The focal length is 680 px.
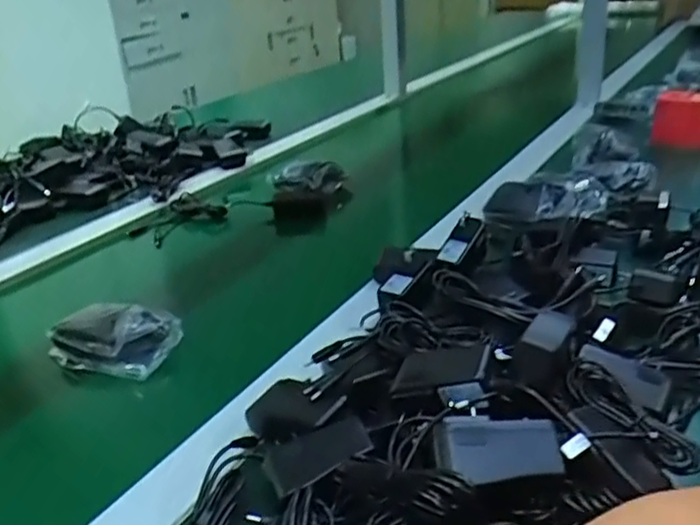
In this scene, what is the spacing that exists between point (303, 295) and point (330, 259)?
86mm

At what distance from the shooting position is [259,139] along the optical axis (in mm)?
1390

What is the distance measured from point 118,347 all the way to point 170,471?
165mm

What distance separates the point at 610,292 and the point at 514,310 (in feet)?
0.322

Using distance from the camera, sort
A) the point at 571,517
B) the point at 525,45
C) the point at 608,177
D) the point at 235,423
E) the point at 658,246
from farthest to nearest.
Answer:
the point at 525,45 > the point at 608,177 > the point at 658,246 > the point at 235,423 > the point at 571,517

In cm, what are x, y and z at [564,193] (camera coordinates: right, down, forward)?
(25.7, -8.3, 81.0)

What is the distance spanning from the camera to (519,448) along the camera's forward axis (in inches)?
15.03

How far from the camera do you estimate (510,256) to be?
70.3 cm

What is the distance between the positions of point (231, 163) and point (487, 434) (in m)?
0.841

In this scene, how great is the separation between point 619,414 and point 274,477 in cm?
23.0

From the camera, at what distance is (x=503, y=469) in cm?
37.4

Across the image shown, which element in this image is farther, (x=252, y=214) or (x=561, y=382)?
(x=252, y=214)

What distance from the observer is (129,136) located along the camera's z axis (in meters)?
1.147

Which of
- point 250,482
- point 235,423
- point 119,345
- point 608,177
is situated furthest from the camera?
point 608,177

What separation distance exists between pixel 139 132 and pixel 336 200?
1.227 ft

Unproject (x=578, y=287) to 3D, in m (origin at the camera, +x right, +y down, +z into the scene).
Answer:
(0.189, 0.021, 0.561)

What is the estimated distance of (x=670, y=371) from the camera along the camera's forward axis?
1.701 ft

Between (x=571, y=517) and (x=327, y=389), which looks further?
(x=327, y=389)

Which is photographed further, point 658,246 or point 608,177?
point 608,177

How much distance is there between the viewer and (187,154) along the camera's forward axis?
1.163 m

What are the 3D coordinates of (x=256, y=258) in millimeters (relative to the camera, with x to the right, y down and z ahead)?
(-138, -6, 1002)

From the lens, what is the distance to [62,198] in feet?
3.277

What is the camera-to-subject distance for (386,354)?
516 millimetres
